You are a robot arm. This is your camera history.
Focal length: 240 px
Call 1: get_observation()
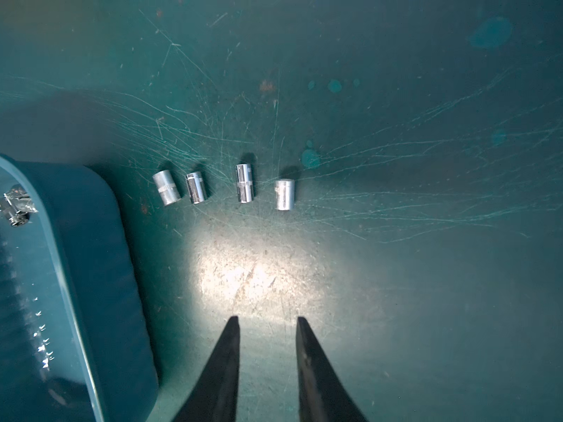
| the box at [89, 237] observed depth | 0.147 m. |
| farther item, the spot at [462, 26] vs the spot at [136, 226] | The spot at [136, 226]. |
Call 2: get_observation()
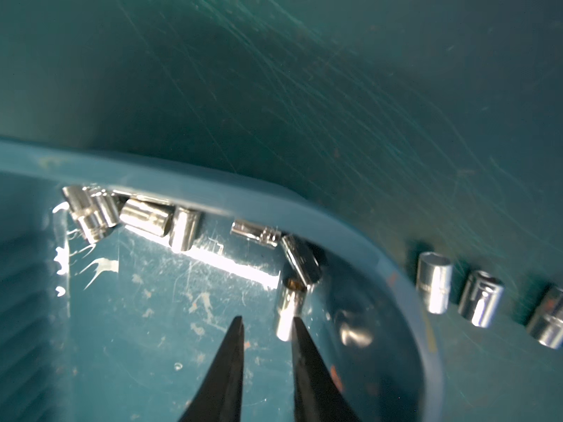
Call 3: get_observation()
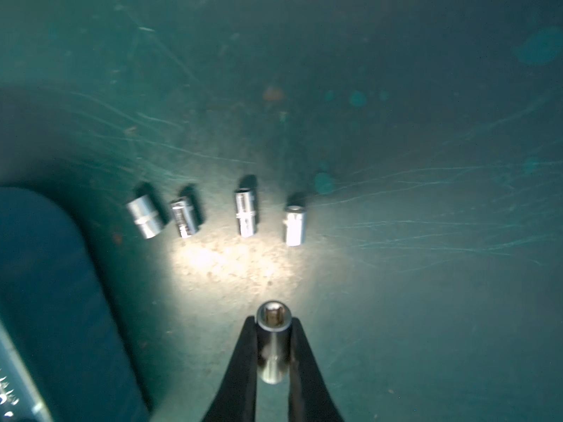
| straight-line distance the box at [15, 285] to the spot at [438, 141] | 0.216 m. |
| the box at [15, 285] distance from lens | 0.097 m. |
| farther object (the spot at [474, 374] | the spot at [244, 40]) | The spot at [474, 374]. |
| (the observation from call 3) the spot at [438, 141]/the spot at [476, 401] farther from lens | The spot at [476, 401]. |
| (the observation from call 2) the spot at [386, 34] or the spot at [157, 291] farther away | The spot at [157, 291]. |
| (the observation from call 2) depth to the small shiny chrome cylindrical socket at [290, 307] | 0.114 m. |
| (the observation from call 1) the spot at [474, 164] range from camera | 0.152 m. |
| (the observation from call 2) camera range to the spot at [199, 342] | 0.126 m. |
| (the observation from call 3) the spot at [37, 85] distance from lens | 0.122 m. |
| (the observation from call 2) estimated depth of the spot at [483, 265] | 0.125 m. |
